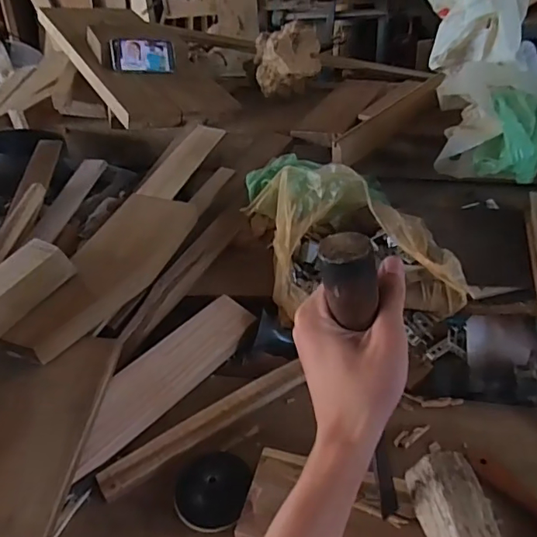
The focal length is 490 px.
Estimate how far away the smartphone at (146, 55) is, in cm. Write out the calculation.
Opposite edges: (110, 55), (174, 56)
Physical size across the view ≈ 15.0 cm
Size in pixels = √((174 − 110)² + (56 − 55)²) = 64 px
Depth = focal length × physical size / size in pixels = 490 × 15.0 / 64 = 114.8 cm
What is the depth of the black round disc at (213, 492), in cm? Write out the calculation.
Opposite edges: (214, 451), (214, 532)
Physical size across the view ≈ 9.0 cm
Size in pixels = 532 − 451 = 81 px
Depth = focal length × physical size / size in pixels = 490 × 9.0 / 81 = 54.4 cm
